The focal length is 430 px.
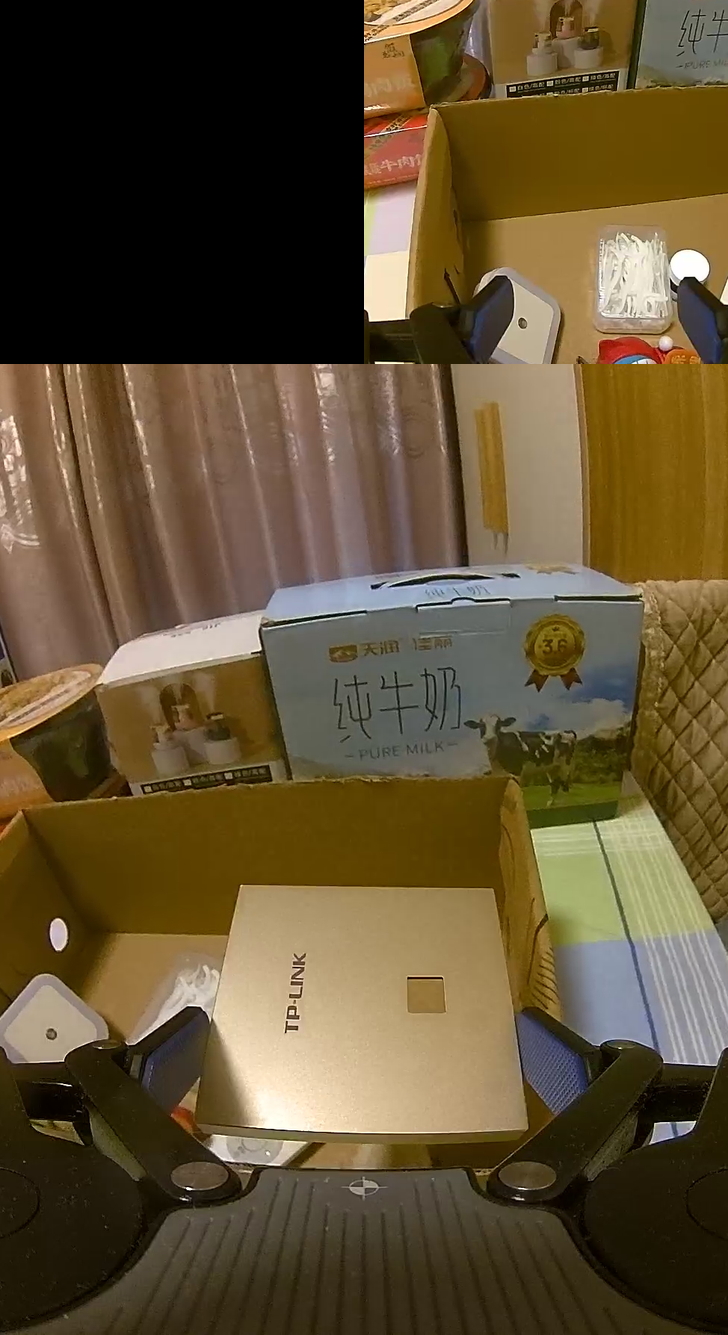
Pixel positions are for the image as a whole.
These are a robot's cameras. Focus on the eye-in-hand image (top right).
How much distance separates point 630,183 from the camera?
365mm

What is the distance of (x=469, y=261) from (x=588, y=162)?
0.13 m

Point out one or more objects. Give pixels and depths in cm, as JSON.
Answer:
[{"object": "open cardboard box", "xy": [619, 156], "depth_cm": 33.9}, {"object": "small white jar", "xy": [689, 264], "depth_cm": 30.5}]

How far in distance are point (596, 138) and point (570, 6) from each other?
0.12m

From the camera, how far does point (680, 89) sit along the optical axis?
0.976 ft

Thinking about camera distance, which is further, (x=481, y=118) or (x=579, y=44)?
(x=579, y=44)

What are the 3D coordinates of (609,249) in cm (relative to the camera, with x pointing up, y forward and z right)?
(-5.3, 32.9, 4.9)

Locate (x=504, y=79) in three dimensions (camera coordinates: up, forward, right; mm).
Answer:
(90, 369, -38)

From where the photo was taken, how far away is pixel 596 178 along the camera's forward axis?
0.35 m

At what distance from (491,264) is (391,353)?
25.8 centimetres

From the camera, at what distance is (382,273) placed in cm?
34.4

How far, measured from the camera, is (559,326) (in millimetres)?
308

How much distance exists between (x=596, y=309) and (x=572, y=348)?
34 mm

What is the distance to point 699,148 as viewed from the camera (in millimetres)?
343

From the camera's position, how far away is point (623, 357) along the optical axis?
0.810 feet

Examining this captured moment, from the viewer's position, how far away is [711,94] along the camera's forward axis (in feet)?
0.99

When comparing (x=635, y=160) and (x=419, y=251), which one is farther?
(x=635, y=160)

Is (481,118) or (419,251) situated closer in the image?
(419,251)
